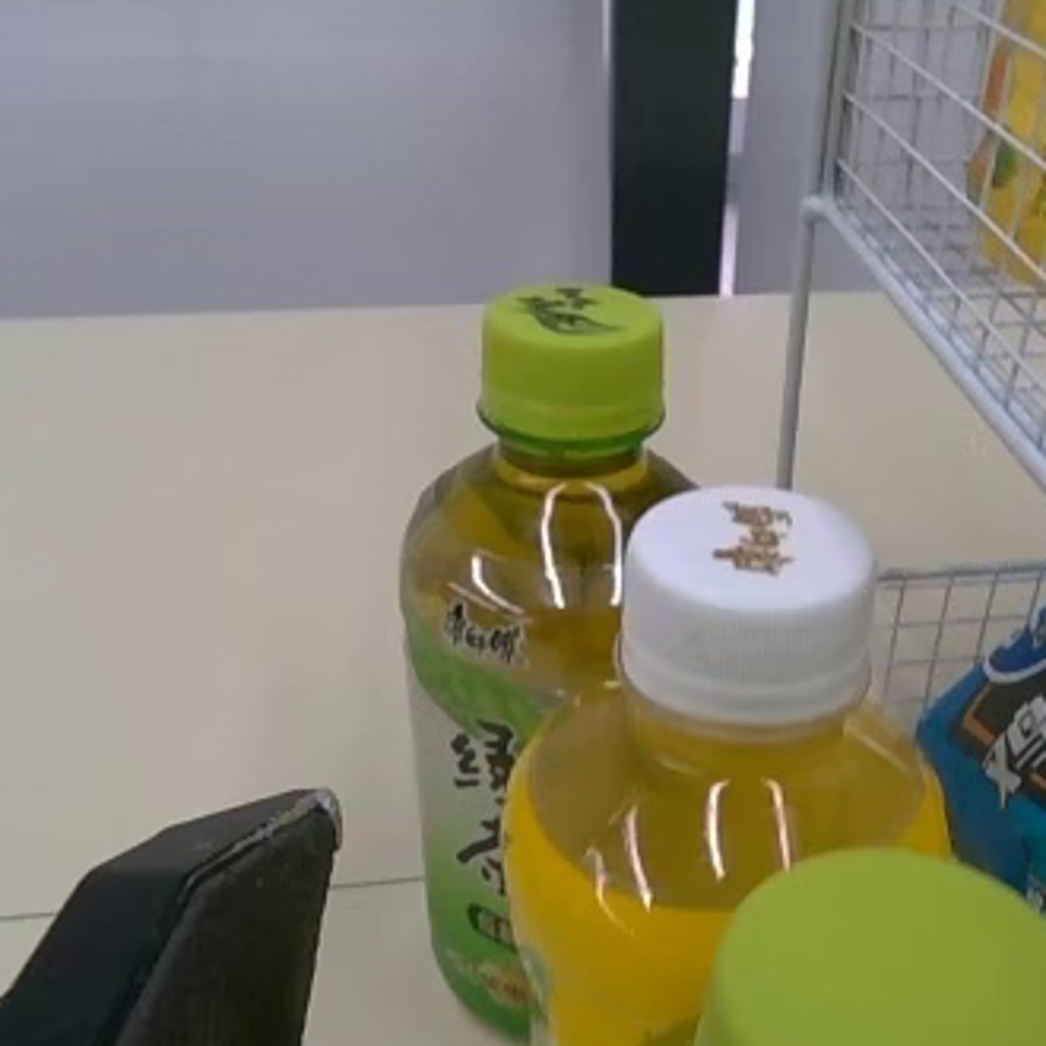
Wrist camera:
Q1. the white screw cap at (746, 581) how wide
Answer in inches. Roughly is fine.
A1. 1 in

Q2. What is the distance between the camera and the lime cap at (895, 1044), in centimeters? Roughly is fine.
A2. 8 cm

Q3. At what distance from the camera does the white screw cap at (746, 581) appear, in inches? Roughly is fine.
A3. 6 in

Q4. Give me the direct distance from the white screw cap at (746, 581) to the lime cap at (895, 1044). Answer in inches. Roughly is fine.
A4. 3 in

